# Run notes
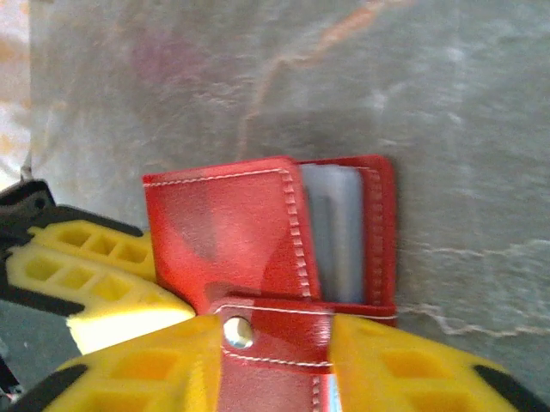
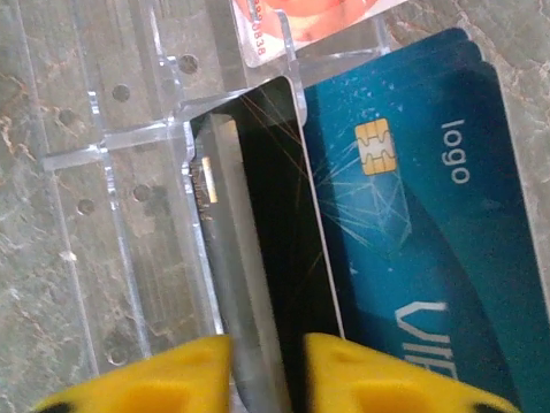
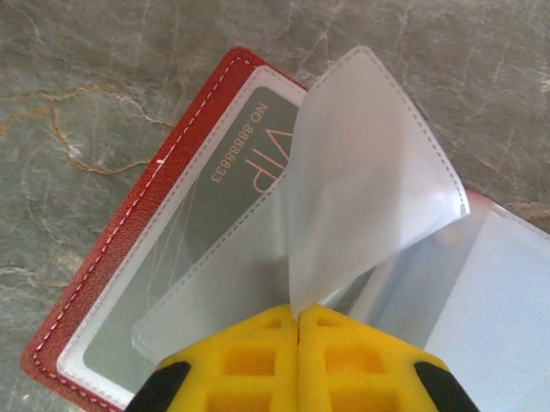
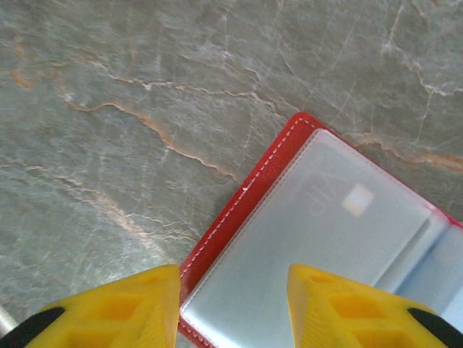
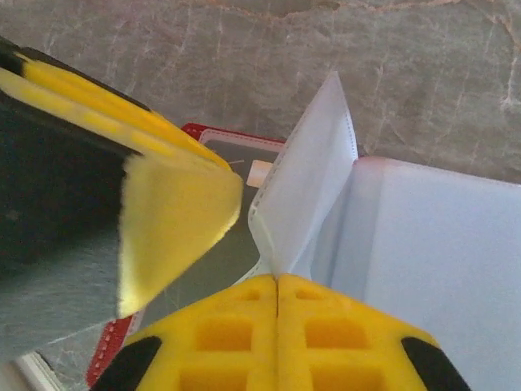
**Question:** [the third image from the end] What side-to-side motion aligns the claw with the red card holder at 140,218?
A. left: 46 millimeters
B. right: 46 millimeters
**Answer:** A

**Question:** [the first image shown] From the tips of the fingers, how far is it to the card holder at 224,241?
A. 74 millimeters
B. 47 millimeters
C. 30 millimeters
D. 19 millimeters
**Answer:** C

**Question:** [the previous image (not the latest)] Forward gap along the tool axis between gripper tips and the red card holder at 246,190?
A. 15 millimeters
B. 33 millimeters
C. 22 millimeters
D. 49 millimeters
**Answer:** B

